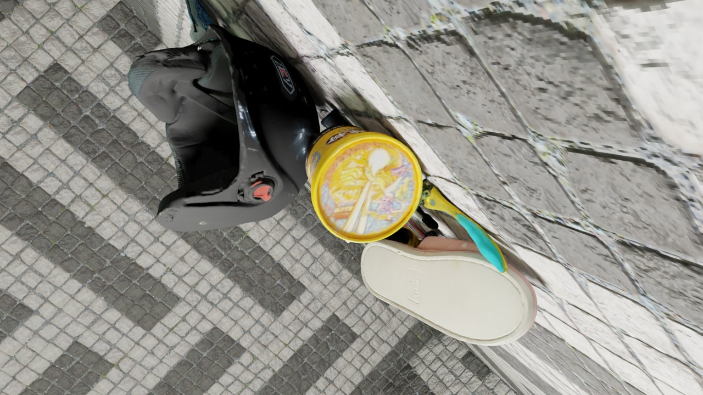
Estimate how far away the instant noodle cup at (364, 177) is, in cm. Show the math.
Edges: (356, 126), (356, 243)
True span ~ 13.1 cm
Apparent span = 243 - 126 = 117 px
Focal length ~ 500 px
Distance from the camera = focal length * true span / apparent span = 500 * 13.1 / 117 = 56.0 cm
